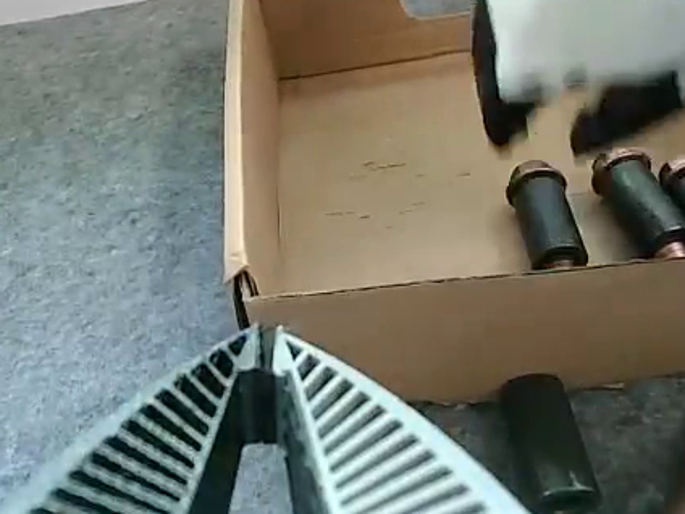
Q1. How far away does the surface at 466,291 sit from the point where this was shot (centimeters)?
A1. I'd say 17.4 centimeters.

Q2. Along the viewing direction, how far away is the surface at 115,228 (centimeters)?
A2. Maybe 26.6 centimeters.

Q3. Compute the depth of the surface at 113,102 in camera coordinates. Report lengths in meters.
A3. 0.315 meters, roughly.

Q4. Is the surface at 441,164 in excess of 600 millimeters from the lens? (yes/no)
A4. no

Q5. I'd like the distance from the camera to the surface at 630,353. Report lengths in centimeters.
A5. About 20.4 centimeters.

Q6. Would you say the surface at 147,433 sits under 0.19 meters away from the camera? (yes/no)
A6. yes

